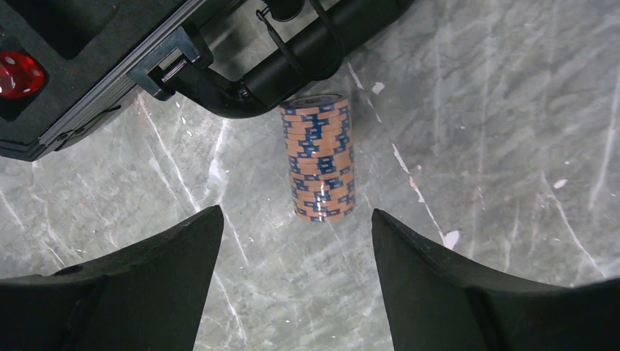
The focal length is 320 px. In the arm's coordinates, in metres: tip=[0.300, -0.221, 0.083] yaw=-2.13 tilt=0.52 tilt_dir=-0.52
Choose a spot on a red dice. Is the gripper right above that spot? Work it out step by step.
Red dice: pixel (22, 74)
Where the gripper would land: (300, 187)
Error right in the image ≈ -0.141 m
Error up in the image ≈ 0.061 m
Image right, in the arm's axes = (cos(yaw), sin(yaw)) = (cos(-2.13), sin(-2.13)) = (-0.531, -0.848)
Image up, in the arm's axes = (-sin(yaw), cos(yaw)) = (0.848, -0.531)
Move = error right × image right + error up × image up = -0.141 × (-0.531, -0.848) + 0.061 × (0.848, -0.531) = (0.127, 0.087) m
New position = tip + move = (0.300, -0.221) + (0.127, 0.087) = (0.427, -0.134) m
Distance to move = √(0.127² + 0.087²) = 0.154 m
Lined up (within 0.02 m)? 0.154 ≥ 0.02, so no
